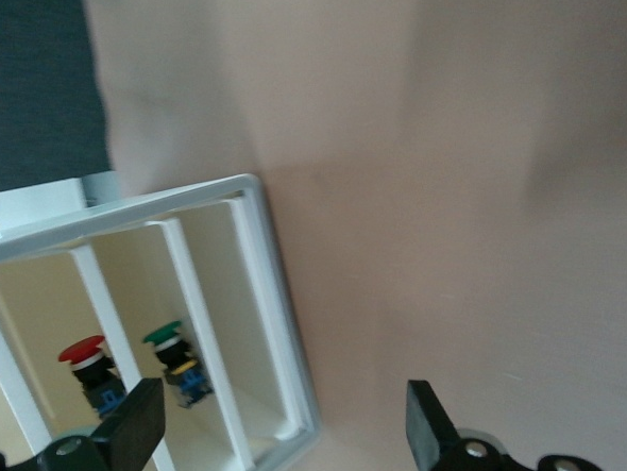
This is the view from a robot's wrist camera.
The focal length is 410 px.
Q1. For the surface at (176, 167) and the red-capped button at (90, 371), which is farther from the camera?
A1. the surface at (176, 167)

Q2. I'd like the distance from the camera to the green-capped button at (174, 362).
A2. 39.0 centimeters

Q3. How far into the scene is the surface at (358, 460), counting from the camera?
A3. 39.5 centimeters

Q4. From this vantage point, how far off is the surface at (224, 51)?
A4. 36.1 centimeters

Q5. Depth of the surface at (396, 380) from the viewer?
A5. 31.7 centimeters

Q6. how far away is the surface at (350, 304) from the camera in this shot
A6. 33.4 centimeters

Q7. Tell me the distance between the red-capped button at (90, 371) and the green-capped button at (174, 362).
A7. 7.2 centimeters

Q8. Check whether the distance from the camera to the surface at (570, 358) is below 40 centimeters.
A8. yep

